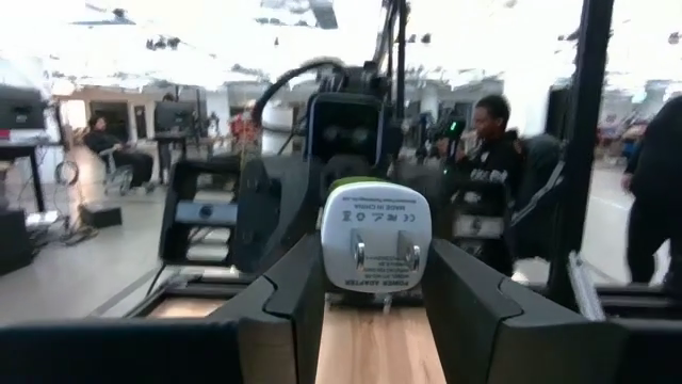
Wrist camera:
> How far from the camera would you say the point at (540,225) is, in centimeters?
approximately 59.9 cm
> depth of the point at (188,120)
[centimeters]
approximately 472.8 cm
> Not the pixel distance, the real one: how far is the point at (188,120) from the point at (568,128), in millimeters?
approximately 4954 mm
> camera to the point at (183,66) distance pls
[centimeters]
approximately 464.6 cm
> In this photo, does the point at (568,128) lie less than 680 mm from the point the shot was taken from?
yes
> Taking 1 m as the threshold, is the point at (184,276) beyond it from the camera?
no
